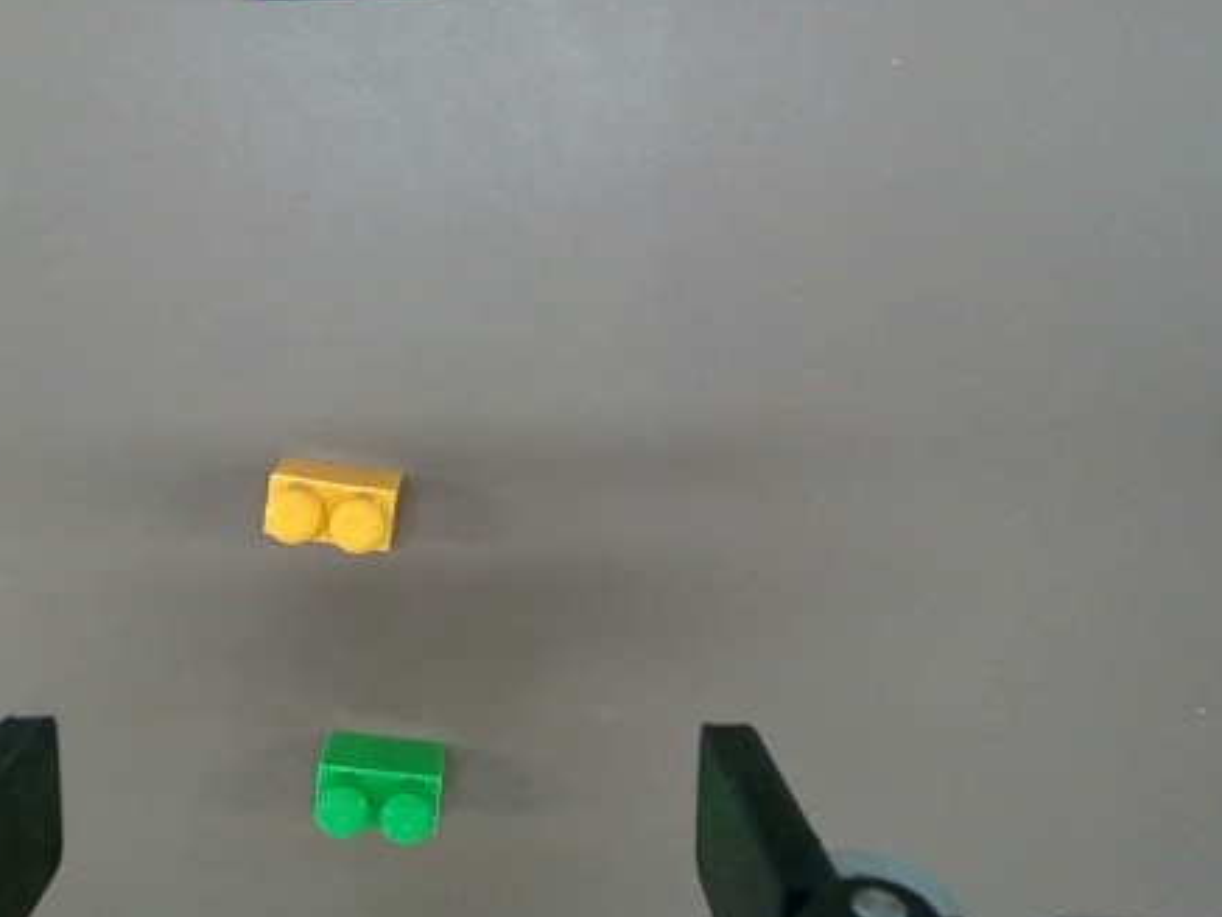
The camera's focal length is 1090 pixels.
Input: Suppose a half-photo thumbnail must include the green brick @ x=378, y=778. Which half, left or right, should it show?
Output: left
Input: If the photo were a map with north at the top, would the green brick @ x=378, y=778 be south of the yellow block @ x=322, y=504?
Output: yes
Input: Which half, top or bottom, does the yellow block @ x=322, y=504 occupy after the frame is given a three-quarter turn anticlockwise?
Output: top
